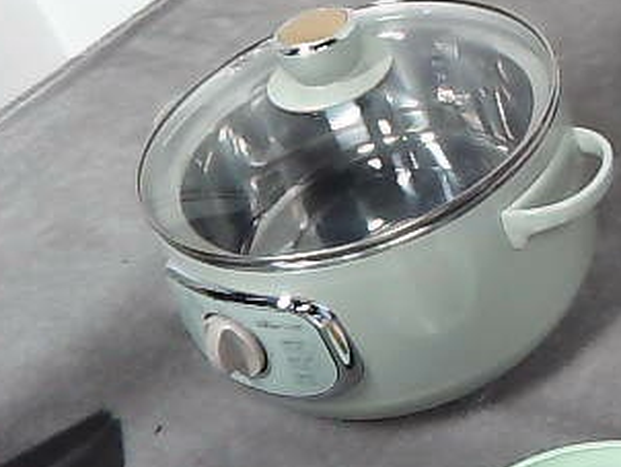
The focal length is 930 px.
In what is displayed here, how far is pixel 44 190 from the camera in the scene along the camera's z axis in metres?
0.849

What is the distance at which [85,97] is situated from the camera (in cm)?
96.2

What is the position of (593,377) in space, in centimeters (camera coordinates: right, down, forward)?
(15.4, 7.9, 49.6)

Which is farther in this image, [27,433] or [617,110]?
[617,110]

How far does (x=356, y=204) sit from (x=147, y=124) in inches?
13.96

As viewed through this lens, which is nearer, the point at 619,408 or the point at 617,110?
the point at 619,408

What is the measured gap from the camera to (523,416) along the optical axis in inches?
19.46

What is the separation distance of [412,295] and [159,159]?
194 mm

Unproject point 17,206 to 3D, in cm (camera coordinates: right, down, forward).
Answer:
(-24.6, -2.3, 84.2)

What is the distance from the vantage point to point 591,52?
731 mm

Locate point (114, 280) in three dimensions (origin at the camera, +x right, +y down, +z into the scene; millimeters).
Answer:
(-142, 34, 714)

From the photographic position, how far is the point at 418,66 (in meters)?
0.582

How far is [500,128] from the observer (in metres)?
0.552

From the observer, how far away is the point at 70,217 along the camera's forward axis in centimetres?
80.2

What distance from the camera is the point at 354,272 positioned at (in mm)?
437

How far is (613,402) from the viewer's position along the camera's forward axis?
0.480 meters

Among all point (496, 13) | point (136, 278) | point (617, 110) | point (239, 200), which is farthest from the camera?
point (136, 278)

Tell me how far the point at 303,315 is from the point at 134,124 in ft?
1.588

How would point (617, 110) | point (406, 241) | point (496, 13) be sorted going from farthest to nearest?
point (617, 110), point (496, 13), point (406, 241)

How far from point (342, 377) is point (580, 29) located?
436 millimetres

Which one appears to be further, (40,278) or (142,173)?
(40,278)

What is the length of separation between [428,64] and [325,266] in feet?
0.646

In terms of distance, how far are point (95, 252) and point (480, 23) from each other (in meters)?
0.360
